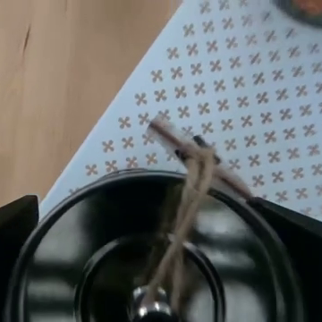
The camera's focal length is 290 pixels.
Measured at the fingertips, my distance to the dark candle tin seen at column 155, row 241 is 2.4 cm.
